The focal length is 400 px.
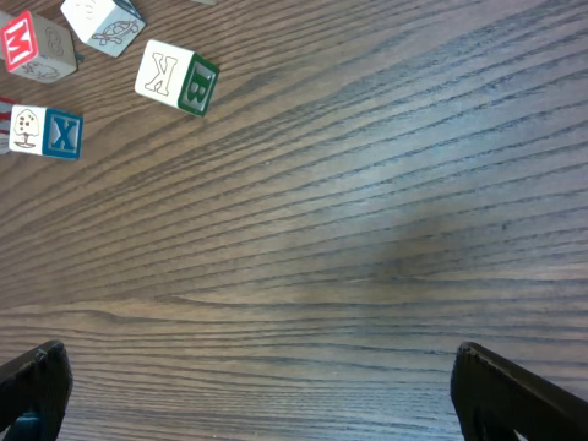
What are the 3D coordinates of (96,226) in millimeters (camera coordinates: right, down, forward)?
(-134, 4, 258)

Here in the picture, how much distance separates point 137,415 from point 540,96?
289 mm

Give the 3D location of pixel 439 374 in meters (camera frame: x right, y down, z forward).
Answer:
(0.070, 0.074, 0.199)

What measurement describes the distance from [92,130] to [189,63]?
4.01 inches

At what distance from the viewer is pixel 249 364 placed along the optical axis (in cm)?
22.9

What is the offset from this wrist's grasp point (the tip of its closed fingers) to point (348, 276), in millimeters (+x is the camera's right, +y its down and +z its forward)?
(37, -6, 115)

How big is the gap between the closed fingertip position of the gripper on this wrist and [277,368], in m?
0.138

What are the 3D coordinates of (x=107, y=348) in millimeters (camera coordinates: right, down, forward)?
(-127, 87, 259)

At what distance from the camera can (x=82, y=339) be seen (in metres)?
0.265

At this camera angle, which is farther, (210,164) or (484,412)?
(210,164)

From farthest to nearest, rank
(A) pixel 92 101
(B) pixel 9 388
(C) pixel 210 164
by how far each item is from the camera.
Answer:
(A) pixel 92 101, (C) pixel 210 164, (B) pixel 9 388

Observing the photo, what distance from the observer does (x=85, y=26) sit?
0.219 meters

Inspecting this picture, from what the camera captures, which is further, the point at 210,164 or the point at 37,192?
the point at 37,192

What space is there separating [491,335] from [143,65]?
0.220 m

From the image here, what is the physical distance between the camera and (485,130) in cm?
18.9

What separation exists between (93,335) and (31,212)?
103mm

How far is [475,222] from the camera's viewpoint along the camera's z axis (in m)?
0.192

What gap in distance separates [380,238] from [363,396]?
8.3 cm

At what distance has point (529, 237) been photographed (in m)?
0.186

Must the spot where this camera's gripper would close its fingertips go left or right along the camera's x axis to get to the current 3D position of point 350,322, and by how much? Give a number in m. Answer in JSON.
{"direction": "right", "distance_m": 0.038}

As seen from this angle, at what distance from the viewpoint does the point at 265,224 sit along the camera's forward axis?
223mm

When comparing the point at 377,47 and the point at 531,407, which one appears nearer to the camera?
the point at 531,407

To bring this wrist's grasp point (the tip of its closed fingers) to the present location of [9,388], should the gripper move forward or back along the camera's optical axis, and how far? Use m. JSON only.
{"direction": "back", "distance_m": 0.026}

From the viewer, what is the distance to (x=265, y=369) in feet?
0.741

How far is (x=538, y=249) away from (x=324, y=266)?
0.319ft

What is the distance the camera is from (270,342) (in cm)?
22.4

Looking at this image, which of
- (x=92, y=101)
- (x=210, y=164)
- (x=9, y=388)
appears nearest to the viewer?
(x=9, y=388)
